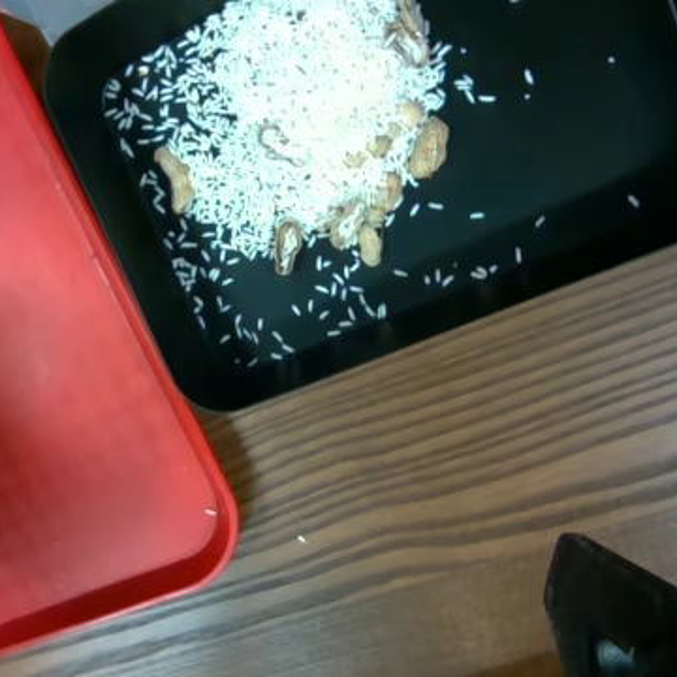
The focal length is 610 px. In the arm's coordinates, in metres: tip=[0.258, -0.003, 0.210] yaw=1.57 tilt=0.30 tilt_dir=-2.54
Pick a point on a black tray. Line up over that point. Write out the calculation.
Black tray: at (662, 123)
Where the gripper would land: (331, 330)
Error right in the image: about 0.141 m
Error up in the image: about 0.096 m
Image right, in the arm's axes = (cos(yaw), sin(yaw)) = (cos(1.57), sin(1.57)) = (0.001, 1.000)
Image up, in the arm's axes = (-sin(yaw), cos(yaw)) = (-1.000, 0.001)
Move = error right * image right + error up * image up = 0.141 * (0.001, 1.000) + 0.096 * (-1.000, 0.001) = (-0.096, 0.141) m
Target = tip + move = (0.258, -0.003) + (-0.096, 0.141) = (0.162, 0.138) m
Distance to move = sqrt((-0.096)^2 + 0.141^2) = 0.171 m
Already lined up (within 0.02 m)? 0.171 >= 0.02, so no
